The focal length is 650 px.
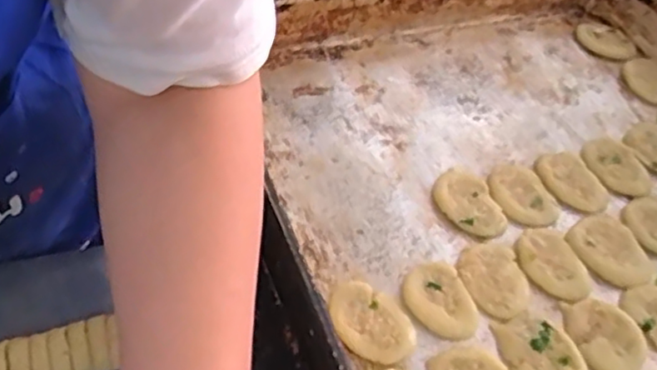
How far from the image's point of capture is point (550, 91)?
1.820 feet

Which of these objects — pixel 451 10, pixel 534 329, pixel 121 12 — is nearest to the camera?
pixel 121 12

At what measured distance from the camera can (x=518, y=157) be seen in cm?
50.1

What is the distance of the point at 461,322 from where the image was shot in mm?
402

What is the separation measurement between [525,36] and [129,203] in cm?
42.5

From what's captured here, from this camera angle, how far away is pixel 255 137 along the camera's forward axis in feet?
1.037

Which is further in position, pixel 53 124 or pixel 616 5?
pixel 616 5

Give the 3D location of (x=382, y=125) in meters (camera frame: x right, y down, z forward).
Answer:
(0.039, -0.046, 0.495)

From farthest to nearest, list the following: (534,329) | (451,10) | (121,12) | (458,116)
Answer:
(451,10) → (458,116) → (534,329) → (121,12)

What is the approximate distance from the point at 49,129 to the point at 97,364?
173 mm

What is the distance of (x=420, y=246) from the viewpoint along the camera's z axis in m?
0.434

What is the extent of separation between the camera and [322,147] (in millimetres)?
471

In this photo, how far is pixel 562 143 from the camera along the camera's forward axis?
1.716 feet

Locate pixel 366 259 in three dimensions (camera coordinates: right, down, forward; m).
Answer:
(0.022, 0.046, 0.421)

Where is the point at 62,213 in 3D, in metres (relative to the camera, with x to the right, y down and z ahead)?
(-0.230, 0.025, 0.542)

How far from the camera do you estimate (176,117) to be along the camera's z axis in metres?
0.294

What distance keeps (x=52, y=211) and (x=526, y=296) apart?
0.366 m

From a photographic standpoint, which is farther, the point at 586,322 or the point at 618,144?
the point at 618,144

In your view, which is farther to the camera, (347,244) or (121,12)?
(347,244)

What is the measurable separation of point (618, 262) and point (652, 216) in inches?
2.15

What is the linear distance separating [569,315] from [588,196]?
100mm

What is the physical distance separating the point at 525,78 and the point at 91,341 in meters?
0.402

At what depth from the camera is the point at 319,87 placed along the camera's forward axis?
50.6 centimetres
